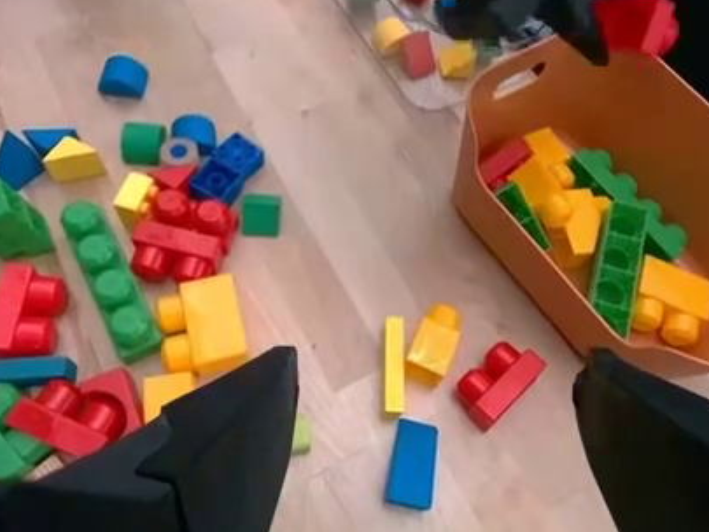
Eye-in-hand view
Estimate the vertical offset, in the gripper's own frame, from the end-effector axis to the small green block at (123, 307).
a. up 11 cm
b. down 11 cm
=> b. down 11 cm
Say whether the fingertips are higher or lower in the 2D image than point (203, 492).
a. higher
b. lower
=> a. higher
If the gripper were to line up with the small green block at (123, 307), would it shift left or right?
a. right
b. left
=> b. left
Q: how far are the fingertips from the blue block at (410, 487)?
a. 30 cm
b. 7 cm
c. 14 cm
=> a. 30 cm
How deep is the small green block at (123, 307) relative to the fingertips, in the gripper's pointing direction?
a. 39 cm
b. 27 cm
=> b. 27 cm
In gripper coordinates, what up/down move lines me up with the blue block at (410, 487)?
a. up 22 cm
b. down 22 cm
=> b. down 22 cm
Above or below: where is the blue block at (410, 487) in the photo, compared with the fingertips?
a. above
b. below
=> b. below
